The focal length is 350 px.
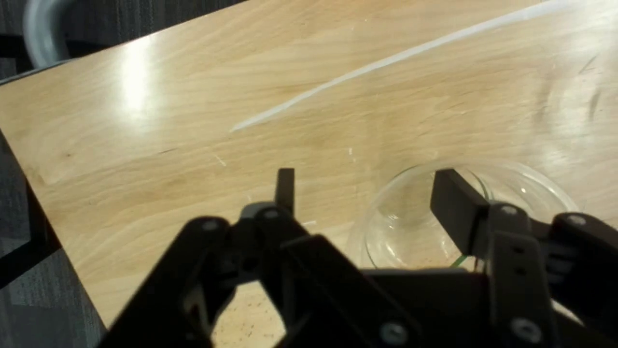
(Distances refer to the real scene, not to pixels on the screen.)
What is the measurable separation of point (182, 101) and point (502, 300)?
0.682 ft

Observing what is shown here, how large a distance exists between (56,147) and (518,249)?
0.275 metres

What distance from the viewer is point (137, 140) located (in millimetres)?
235

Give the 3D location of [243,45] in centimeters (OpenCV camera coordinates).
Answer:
(-4.0, -7.9, 21.4)

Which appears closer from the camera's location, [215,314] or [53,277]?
[215,314]

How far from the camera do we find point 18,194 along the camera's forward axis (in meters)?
1.138

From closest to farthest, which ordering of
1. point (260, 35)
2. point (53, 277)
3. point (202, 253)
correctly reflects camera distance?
point (202, 253) → point (260, 35) → point (53, 277)

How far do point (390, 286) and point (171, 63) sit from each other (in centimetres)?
19.6

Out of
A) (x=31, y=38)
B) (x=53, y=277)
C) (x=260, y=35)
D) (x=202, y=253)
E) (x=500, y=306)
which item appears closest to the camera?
(x=500, y=306)

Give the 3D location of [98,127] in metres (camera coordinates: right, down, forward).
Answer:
(-0.140, -0.032, 0.236)

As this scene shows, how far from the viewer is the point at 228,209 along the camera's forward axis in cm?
23.9

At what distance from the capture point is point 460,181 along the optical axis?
0.148m

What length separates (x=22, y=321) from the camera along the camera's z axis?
50.79 inches

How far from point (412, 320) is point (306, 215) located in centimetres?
16.3

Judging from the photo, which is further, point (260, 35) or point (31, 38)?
point (31, 38)

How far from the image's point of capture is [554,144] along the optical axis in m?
0.207

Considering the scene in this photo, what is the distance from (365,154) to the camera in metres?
0.220

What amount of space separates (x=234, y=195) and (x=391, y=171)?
10.4cm

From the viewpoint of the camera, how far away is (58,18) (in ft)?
0.851

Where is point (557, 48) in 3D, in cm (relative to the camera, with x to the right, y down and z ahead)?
(13.6, -7.0, 19.5)

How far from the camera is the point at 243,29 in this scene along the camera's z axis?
212mm

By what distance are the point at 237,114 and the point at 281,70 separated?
0.039m

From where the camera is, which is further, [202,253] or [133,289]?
[133,289]
